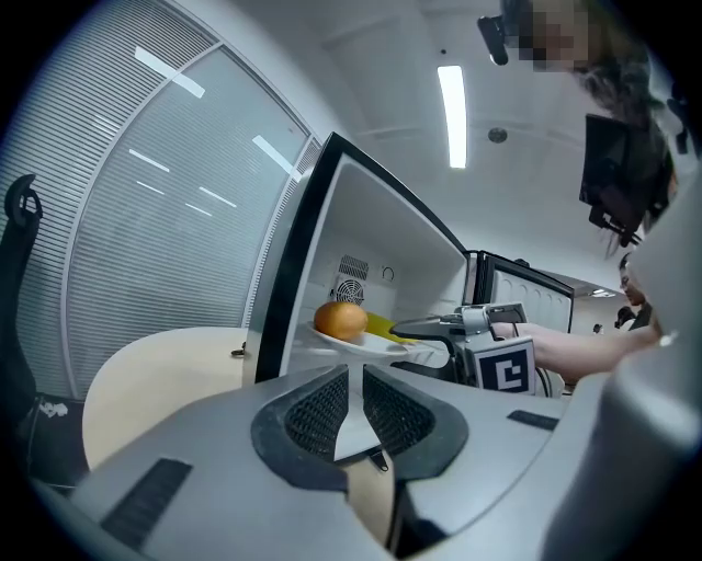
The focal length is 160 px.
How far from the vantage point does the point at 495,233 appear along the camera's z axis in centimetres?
198.5

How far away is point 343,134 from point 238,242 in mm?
1747

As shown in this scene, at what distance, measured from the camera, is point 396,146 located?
1.999 metres

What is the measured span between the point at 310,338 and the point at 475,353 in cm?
19.7

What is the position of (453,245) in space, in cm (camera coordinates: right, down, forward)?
(21.2, -7.5, 30.9)

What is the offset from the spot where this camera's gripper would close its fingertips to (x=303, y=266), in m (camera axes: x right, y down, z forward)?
(-0.052, -0.067, 0.037)

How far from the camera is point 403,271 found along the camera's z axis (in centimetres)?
49.9

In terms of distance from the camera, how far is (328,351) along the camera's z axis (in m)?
0.212

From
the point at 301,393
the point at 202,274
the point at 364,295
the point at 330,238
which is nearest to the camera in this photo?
the point at 301,393

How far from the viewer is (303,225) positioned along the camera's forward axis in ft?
0.475

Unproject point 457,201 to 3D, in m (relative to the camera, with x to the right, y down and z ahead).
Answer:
(1.761, -1.341, 2.310)

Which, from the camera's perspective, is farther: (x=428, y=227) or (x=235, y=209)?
(x=235, y=209)

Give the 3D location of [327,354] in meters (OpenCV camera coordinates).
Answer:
(-0.033, 0.098, 0.210)

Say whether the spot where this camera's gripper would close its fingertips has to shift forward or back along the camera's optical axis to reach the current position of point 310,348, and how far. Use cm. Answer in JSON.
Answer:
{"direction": "forward", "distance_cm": 9.1}

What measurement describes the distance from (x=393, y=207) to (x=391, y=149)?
2.713 m

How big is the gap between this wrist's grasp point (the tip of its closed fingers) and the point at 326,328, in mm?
139

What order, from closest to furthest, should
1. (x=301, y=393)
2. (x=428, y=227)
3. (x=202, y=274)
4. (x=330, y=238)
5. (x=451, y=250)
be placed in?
(x=301, y=393) < (x=428, y=227) < (x=451, y=250) < (x=330, y=238) < (x=202, y=274)

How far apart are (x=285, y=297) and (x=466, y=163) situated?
93.72 inches

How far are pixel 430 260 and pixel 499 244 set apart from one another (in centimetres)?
256.3

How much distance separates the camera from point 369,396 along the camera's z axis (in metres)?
0.096

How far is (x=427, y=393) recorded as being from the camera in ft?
0.208

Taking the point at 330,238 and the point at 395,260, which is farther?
the point at 395,260

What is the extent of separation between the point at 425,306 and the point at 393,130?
2503 millimetres

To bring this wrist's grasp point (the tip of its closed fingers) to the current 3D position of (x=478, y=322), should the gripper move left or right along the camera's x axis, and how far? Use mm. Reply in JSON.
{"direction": "right", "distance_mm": 134}

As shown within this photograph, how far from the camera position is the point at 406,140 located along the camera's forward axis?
184.7 cm

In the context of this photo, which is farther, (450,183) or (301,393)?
(450,183)

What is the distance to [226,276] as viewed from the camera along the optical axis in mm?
908
